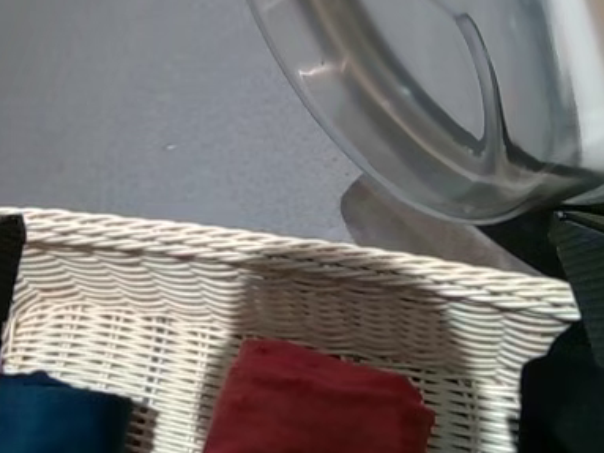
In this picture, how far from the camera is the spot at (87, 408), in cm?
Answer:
Somewhere near 27.3 cm.
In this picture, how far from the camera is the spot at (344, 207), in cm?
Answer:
Somewhere near 70.4 cm.
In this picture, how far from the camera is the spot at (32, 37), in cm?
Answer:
Somewhere near 99.6 cm.
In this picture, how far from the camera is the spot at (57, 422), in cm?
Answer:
Somewhere near 26.4 cm.
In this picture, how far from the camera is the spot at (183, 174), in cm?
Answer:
Somewhere near 77.6 cm.
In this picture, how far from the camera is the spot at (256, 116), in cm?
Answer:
Somewhere near 80.8 cm.
